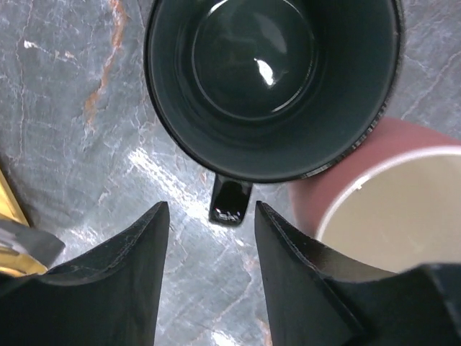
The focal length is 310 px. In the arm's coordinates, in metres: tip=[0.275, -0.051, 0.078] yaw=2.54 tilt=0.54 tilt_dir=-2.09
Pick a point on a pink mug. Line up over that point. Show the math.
Pink mug: at (415, 205)
Going straight down, the gripper lands at: (211, 210)
Error right in the picture ≈ 0.106 m
Error up in the picture ≈ -0.004 m
Picture right, in the arm's axes = (cos(yaw), sin(yaw)) = (cos(2.54), sin(2.54)) = (-0.824, 0.566)
Picture up, in the arm's axes = (-sin(yaw), cos(yaw)) = (-0.566, -0.824)
Move = error right × picture right + error up × picture up = 0.106 × (-0.824, 0.566) + (-0.004) × (-0.566, -0.824) = (-0.085, 0.063) m
New position = tip + move = (0.275, -0.051) + (-0.085, 0.063) = (0.190, 0.012) m
Length of the move = √((-0.085)² + 0.063²) = 0.106 m
Already lined up (within 0.02 m)? 0.106 ≥ 0.02, so no
